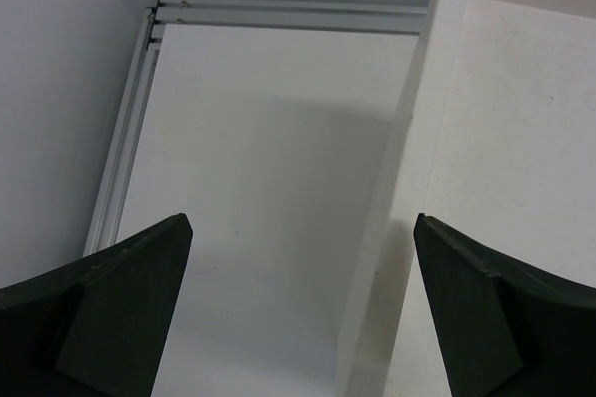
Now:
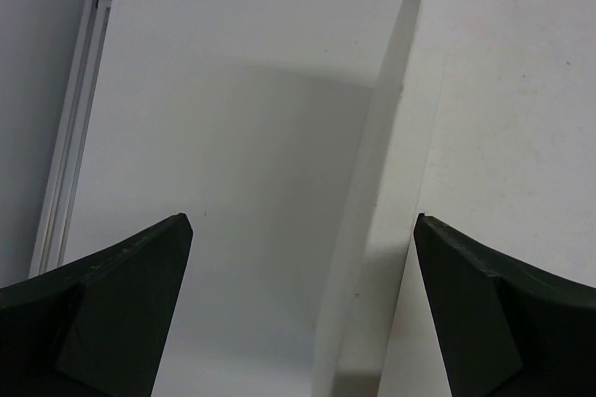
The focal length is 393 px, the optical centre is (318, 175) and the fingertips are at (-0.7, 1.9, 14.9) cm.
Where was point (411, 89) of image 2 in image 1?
[419, 117]
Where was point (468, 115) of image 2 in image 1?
[468, 140]
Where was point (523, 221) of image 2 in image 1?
[516, 227]
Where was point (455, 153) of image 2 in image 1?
[458, 171]
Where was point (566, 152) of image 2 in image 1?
[552, 171]
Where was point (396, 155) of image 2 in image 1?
[407, 168]
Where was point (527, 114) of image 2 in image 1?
[518, 139]
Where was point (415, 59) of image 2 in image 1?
[422, 95]
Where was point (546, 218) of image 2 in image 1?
[536, 225]
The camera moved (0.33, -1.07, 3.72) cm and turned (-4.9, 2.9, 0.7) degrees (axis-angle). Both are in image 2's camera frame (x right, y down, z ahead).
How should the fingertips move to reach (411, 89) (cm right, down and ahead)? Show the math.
Same point in image 1: (419, 117)
Lens distortion: small
Corrected for the turn = (419, 117) rotated by (4.9, -2.9, -0.7) degrees = (399, 82)
Shift in x = 399 − 411 = -12 px
Pixels from centre = 399 − 318 = 81 px
Depth = (focal length × move right − pixels from centre × move ahead) ÷ shift = (393 × 0.33 − 81 × 3.72) ÷ (-12) = (129.69 − 301.32) ÷ (-12) = -171.63 ÷ (-12) = 14.3 cm
Right of the camera = (x − centre x) × depth ÷ focal length = (411 − 318) × 14.3 ÷ 393 = 3.4 cm
Down from the camera = (y − centre y) × depth ÷ focal length = (89 − 175) × 14.3 ÷ 393 = -3.1 cm
From the fingertips = (right, down, depth) − fingertips = (3.4, -3.1, 14.3) − (-0.7, 1.9, 14.9) = (4.1, -5.0, -0.6) cm
If I closed now, would that point be between the fingertips? no
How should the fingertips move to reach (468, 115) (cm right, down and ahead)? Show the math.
Same point in image 1: (468, 140)
Lens distortion: small
Corrected for the turn = (468, 140) rotated by (4.9, -2.9, -0.7) degrees = (447, 105)
Shift in x = 447 − 468 = -21 px
Pixels from centre = 447 − 318 = 129 px
Depth = (focal length × move right − pixels from centre × move ahead) ÷ shift = (393 × 0.33 − 129 × 3.72) ÷ (-21) = (129.69 − 479.88) ÷ (-21) = -350.19 ÷ (-21) = 16.7 cm
Right of the camera = (x − centre x) × depth ÷ focal length = (468 − 318) × 16.7 ÷ 393 = 6.4 cm
Down from the camera = (y − centre y) × depth ÷ focal length = (115 − 175) × 16.7 ÷ 393 = -2.5 cm
From the fingertips = (right, down, depth) − fingertips = (6.4, -2.5, 16.7) − (-0.7, 1.9, 14.9) = (7.1, -4.4, 1.8) cm
If I closed now, would that point be between the fingertips? no
